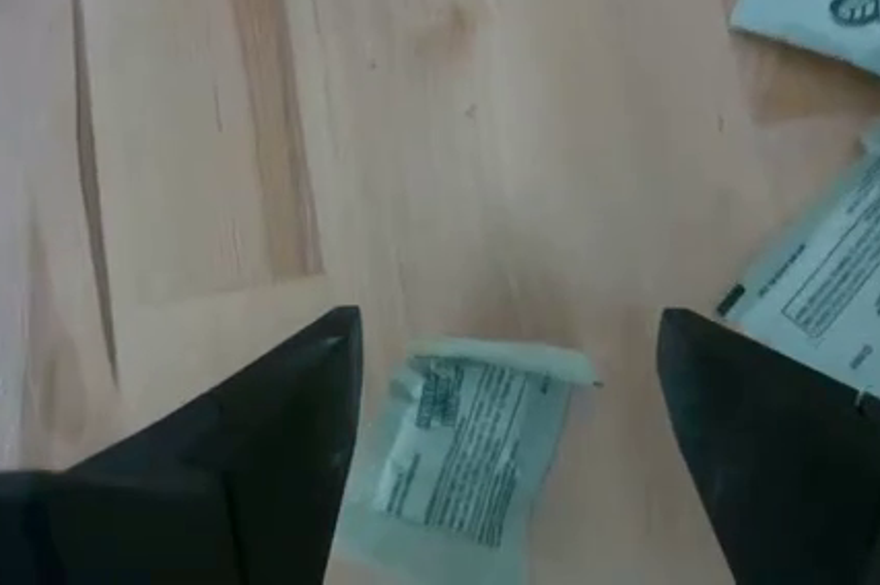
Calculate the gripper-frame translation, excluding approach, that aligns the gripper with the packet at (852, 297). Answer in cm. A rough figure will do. right by 6 / up by 0
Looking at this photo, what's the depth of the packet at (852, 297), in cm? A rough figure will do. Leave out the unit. 12
